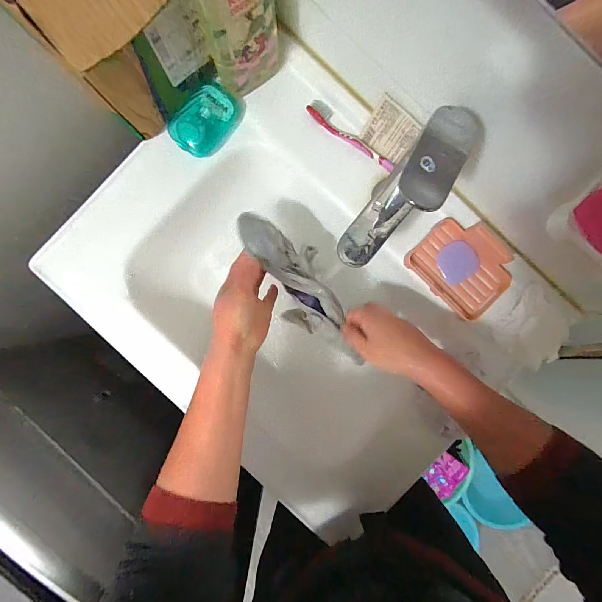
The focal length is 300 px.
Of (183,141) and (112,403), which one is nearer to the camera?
(183,141)

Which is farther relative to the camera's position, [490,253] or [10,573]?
[490,253]

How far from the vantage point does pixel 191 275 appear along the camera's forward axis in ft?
1.600

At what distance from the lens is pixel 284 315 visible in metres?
0.484

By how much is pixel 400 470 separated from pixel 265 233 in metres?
0.376

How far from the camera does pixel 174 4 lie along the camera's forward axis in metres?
0.297

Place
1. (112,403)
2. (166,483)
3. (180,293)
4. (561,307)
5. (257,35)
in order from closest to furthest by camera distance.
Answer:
(166,483)
(257,35)
(561,307)
(180,293)
(112,403)

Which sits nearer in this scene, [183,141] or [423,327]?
[183,141]

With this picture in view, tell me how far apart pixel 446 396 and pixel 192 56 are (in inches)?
18.68

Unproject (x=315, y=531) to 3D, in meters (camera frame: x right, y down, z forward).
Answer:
(0.020, 0.309, 0.407)

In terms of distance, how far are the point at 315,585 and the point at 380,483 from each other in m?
0.142

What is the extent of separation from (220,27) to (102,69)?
12.6 cm

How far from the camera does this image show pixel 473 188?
37.4 centimetres

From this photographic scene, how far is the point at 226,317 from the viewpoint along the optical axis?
345 millimetres

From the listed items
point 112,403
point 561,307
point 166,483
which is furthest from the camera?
point 112,403

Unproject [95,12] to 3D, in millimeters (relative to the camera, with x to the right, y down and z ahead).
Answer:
(-154, -216, 227)

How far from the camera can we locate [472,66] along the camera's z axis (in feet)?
0.962

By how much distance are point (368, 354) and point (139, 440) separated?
1.607 ft

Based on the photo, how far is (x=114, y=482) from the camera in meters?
0.520

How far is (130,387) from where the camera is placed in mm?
587

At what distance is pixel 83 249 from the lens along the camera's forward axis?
16.19 inches

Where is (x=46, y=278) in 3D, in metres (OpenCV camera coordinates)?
(-0.345, -0.031, 0.411)

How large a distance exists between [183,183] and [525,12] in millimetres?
394
